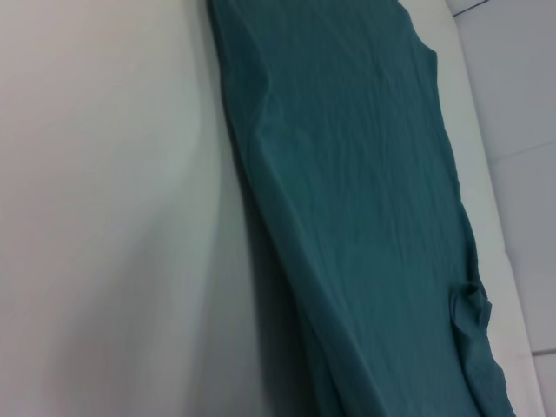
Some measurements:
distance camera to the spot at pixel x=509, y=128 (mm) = 1035
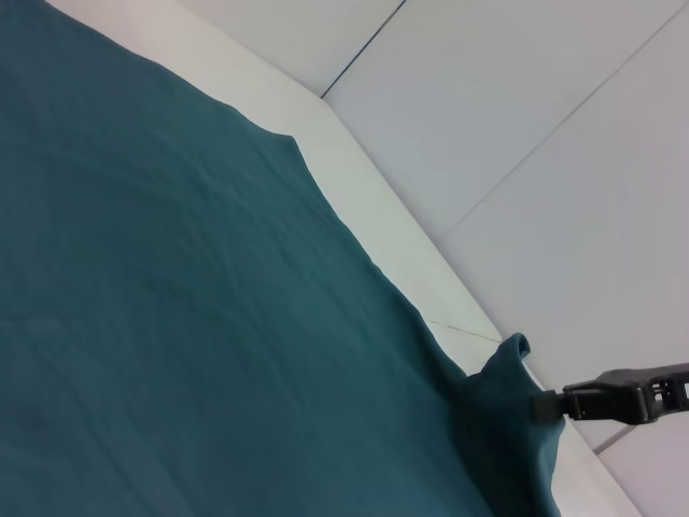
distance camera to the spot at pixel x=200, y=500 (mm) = 302
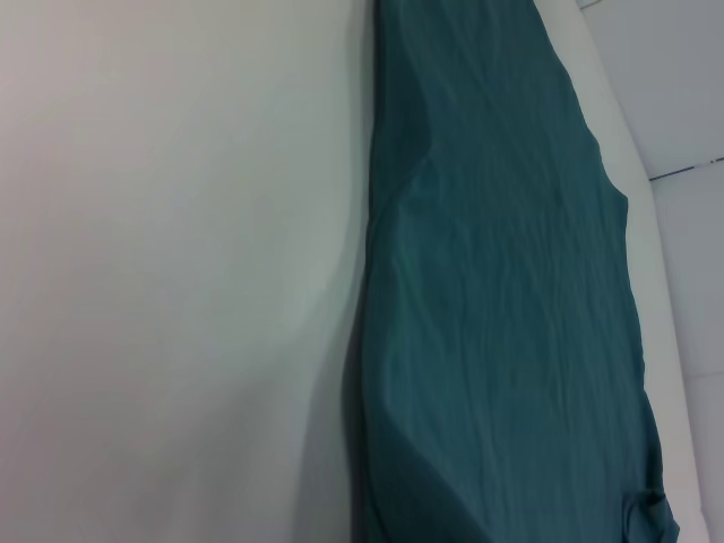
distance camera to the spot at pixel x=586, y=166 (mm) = 708
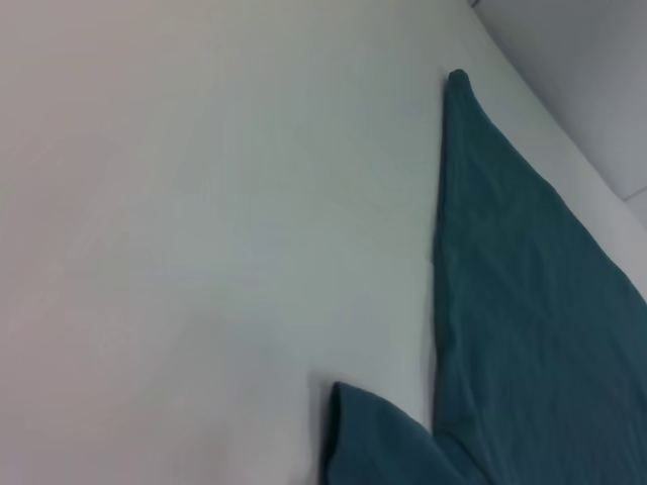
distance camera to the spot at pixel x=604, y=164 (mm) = 905
